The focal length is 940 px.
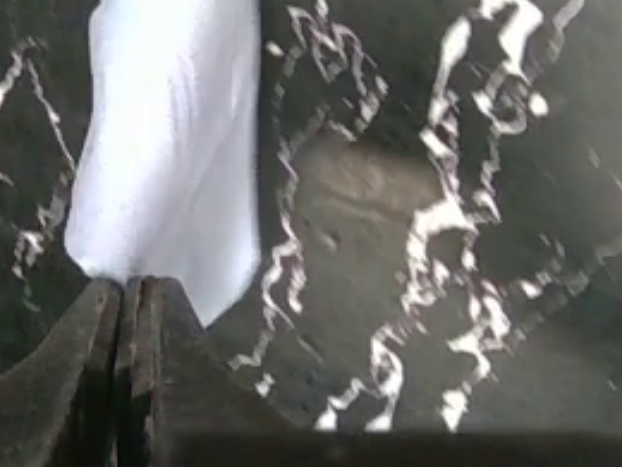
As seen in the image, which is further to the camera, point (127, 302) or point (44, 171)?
point (44, 171)

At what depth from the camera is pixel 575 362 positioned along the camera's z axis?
27.7 cm

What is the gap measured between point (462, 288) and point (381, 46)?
7.2 cm

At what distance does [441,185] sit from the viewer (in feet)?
0.879

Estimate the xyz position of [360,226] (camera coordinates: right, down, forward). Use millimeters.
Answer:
(13, -2, 275)

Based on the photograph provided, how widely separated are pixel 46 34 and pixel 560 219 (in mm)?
156

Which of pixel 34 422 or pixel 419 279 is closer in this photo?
pixel 34 422

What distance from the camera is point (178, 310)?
12.5 cm

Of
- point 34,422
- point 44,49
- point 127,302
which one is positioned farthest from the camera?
point 44,49

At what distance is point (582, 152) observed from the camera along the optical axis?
10.18 inches

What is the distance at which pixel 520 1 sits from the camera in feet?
0.819

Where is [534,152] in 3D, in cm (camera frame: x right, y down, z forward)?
(5.9, -2.2, 26.1)

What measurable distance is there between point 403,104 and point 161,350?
0.555 feet

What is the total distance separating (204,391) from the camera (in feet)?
0.311

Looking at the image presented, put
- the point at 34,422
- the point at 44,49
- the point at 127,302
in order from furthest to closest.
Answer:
1. the point at 44,49
2. the point at 127,302
3. the point at 34,422

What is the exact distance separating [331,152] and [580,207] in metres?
0.068

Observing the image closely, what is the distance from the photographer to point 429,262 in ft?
0.903

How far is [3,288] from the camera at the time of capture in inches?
11.94

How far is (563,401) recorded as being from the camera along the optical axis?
0.281 metres

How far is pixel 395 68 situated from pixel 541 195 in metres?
0.052

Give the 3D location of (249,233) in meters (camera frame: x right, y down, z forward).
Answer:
(-0.019, 0.000, 0.280)
